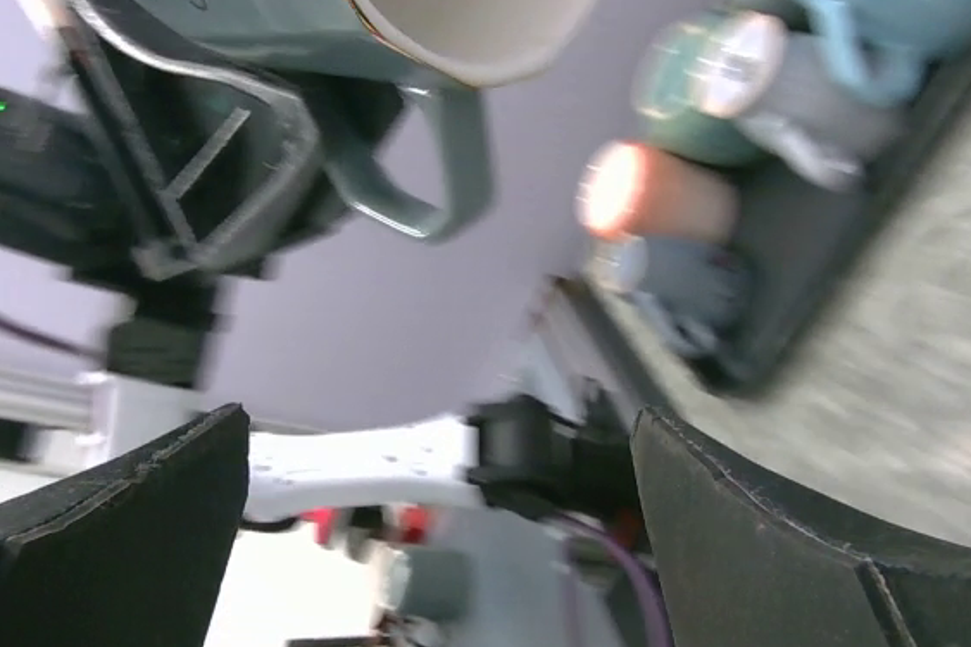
Input: Is more or less of the handle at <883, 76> found on the photo's left half than on its right half?
Output: Less.
Input: Would pushing the handle toward the gripper mean moving it leftward in the camera's view?
Output: Yes.
Input: If a pan meant to centre the black tray at <802, 235> went the right way but far too far, which edge of the view would the black tray at <802, 235> drift toward, right or left?
Output: Left.
